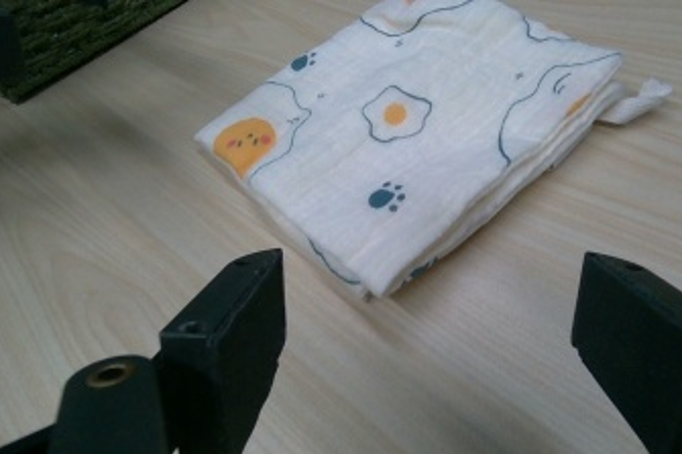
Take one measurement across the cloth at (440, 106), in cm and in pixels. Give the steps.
Real size ≈ 14.9 cm
Opposite edges: (279, 223), (548, 29)
Size in the image = √((548 - 279)² + (223 - 29)²) = 332 px
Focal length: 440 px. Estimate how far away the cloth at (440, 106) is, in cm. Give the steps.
Depth = focal length · real size / size in the image = 440 · 14.9 / 332 = 19.7 cm
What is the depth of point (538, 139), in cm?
17.0
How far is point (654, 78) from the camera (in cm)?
18.5
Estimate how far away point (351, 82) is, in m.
0.22
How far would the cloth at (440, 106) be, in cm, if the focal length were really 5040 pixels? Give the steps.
Depth = focal length · real size / size in the image = 5040 · 14.9 / 332 = 226.2 cm
